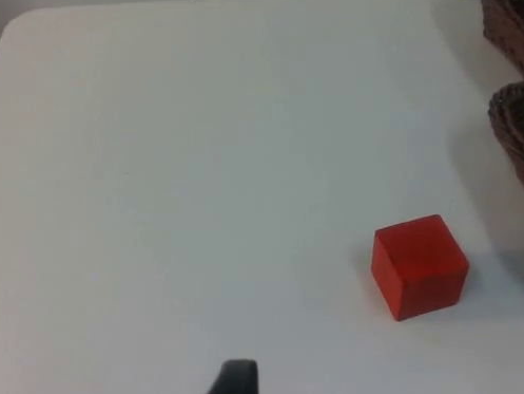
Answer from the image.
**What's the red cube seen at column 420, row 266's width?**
about 68 mm

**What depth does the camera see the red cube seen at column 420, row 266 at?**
about 434 mm

